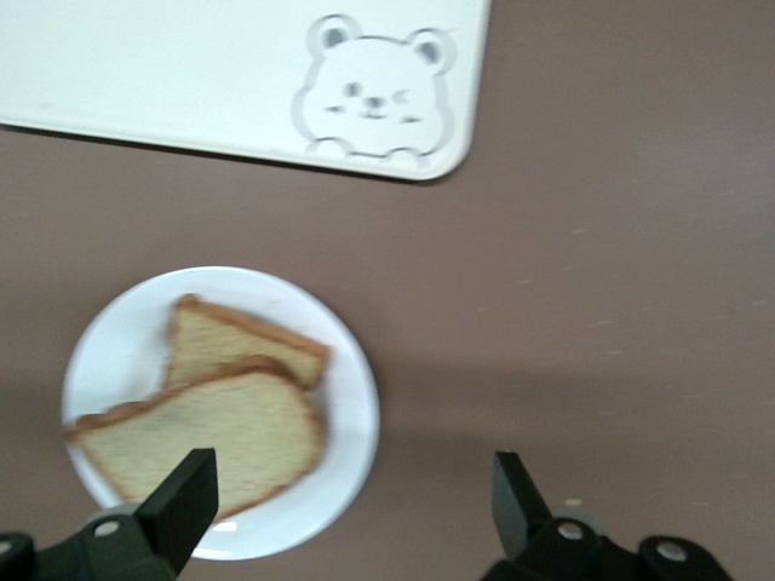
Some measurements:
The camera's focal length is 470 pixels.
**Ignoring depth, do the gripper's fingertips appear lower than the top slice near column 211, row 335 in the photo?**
yes

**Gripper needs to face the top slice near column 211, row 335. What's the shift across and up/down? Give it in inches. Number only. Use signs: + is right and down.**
(-5, +0)

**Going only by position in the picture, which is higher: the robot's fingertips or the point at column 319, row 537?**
the robot's fingertips

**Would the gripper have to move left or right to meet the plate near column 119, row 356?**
left

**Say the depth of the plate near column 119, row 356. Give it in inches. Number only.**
14

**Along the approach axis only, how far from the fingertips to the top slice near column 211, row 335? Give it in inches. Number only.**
7

